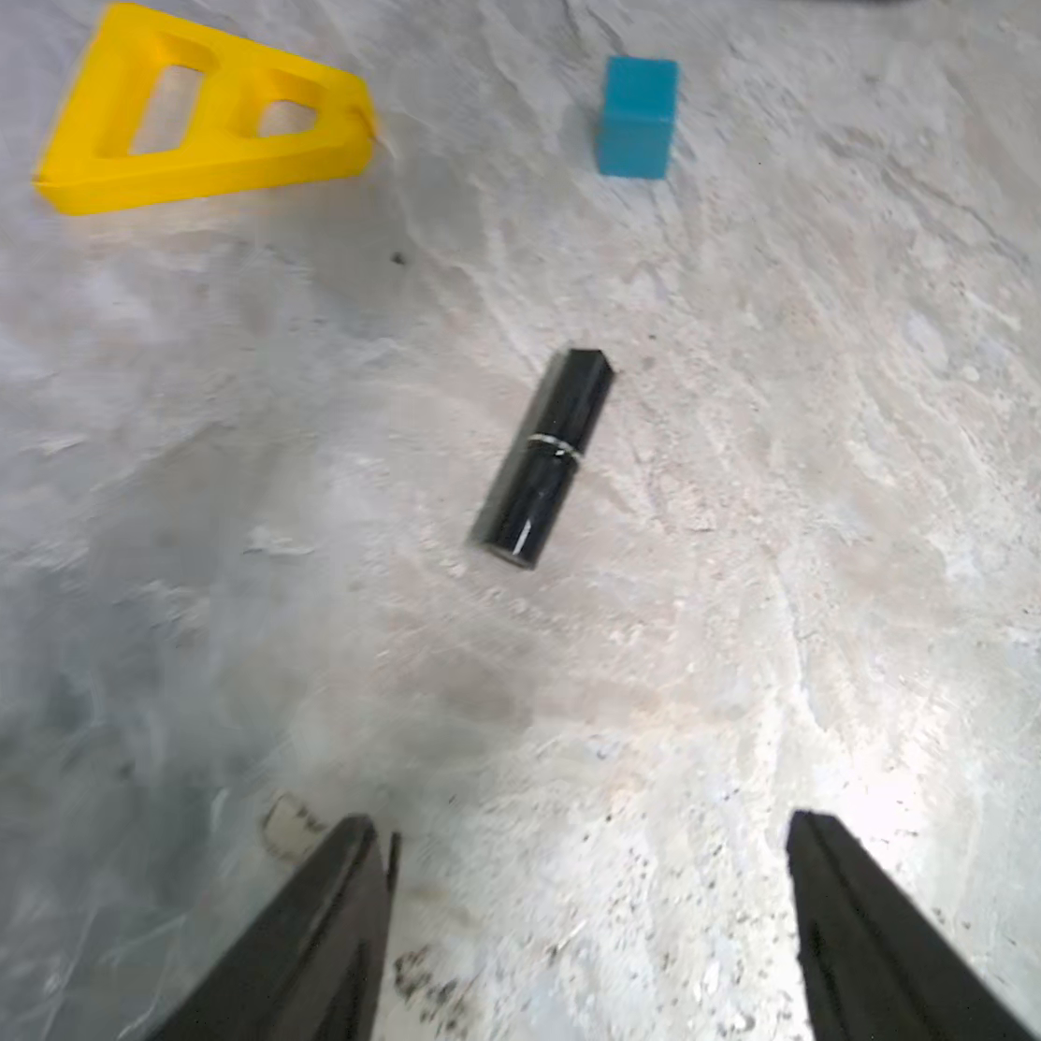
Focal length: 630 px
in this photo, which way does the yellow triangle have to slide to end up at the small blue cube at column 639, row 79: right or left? right
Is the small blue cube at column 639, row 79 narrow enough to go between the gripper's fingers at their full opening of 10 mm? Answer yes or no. no
